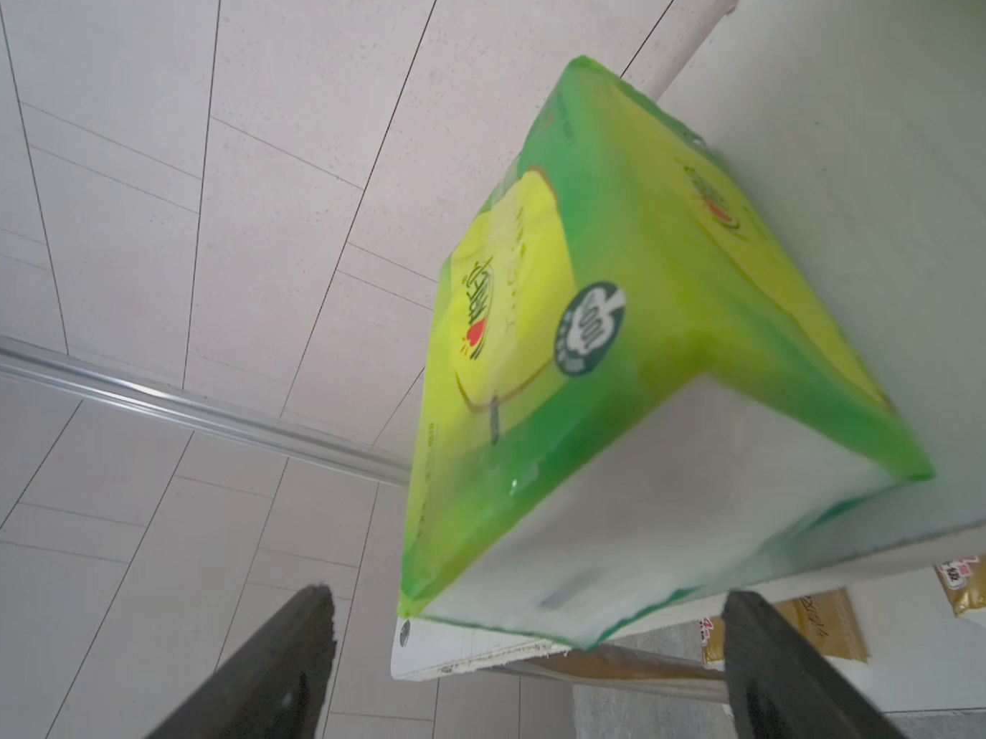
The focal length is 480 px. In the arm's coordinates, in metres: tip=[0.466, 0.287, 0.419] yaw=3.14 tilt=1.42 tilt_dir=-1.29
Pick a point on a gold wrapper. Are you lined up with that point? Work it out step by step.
Gold wrapper: at (983, 585)
Going straight down, the gripper lands at: (730, 650)
Gap right in the image ≈ -0.020 m (as if seen from straight overhead; perspective puts the point's pixel right of the landing spot)
Gap up in the image ≈ 0.055 m
Image right, in the arm's axes = (cos(yaw), sin(yaw)) = (cos(3.14), sin(3.14)) = (-1.000, 0.002)
Image up, in the arm's axes = (-sin(yaw), cos(yaw)) = (-0.002, -1.000)
Move = gap right × image right + gap up × image up = -0.020 × (-1.000, 0.002) + 0.055 × (-0.002, -1.000) = (0.020, -0.055) m
New position = tip + move = (0.466, 0.287) + (0.020, -0.055) = (0.486, 0.232) m
Distance to move = √(0.020² + (-0.055)²) = 0.059 m
Lined up (within 0.02 m)? 0.059 ≥ 0.02, so no
